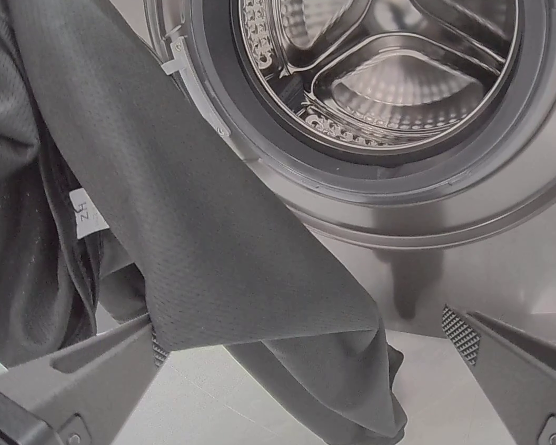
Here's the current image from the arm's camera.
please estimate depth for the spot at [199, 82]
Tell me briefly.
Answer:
The spot at [199, 82] appears at a camera distance of 29.5 cm.
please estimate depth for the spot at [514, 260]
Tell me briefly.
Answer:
The spot at [514, 260] appears at a camera distance of 22.3 cm.
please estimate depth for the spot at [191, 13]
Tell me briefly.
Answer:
The spot at [191, 13] appears at a camera distance of 22.5 cm.
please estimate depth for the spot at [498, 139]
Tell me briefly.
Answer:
The spot at [498, 139] appears at a camera distance of 16.2 cm.
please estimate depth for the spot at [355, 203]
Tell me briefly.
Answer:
The spot at [355, 203] appears at a camera distance of 29.3 cm.
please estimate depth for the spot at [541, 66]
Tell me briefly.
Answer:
The spot at [541, 66] appears at a camera distance of 11.1 cm.
